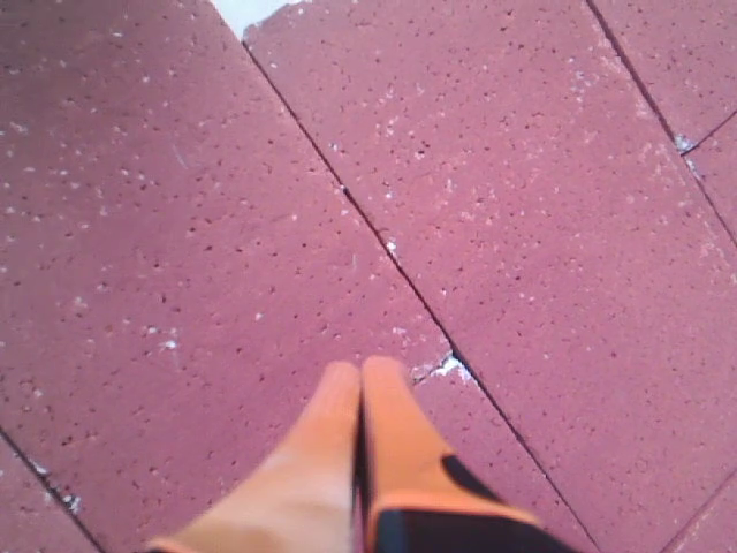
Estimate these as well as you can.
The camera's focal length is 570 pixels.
Estimate the distance that separates point (553, 126) and point (74, 123). In centimetres, please. Number only.

15.8

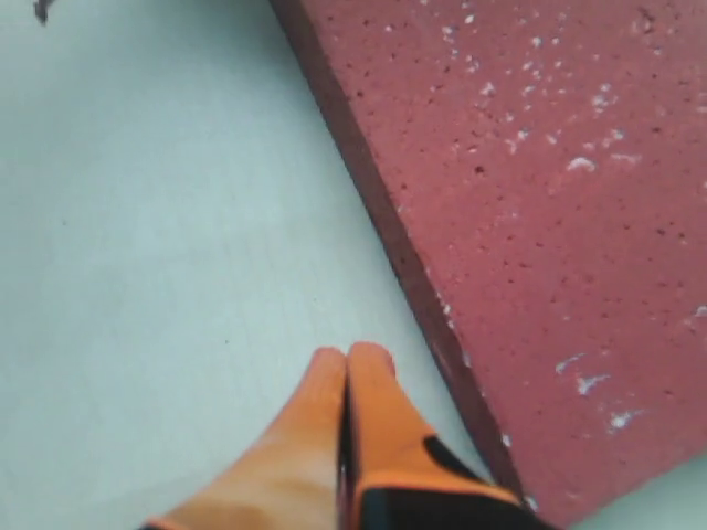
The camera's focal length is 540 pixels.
Estimate the distance that separates point (220, 301) and point (148, 276). In centimetres, please. Number only.

2.5

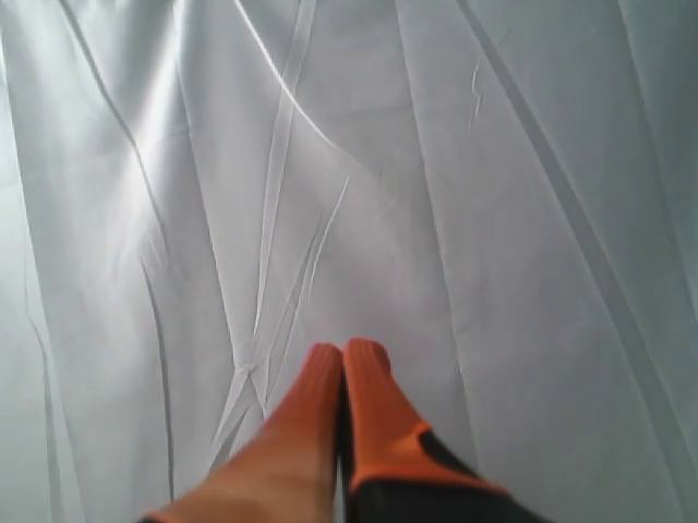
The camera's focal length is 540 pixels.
Estimate the distance that separates point (455, 416) and point (70, 68). In centimetres, please. Number only.

64.7

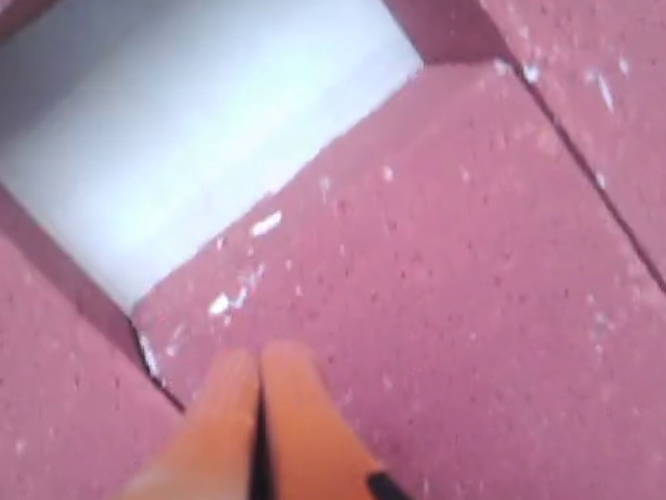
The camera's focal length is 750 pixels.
Estimate the distance that separates point (17, 499) and point (576, 65). In centimetres, please. Number only.

17.3

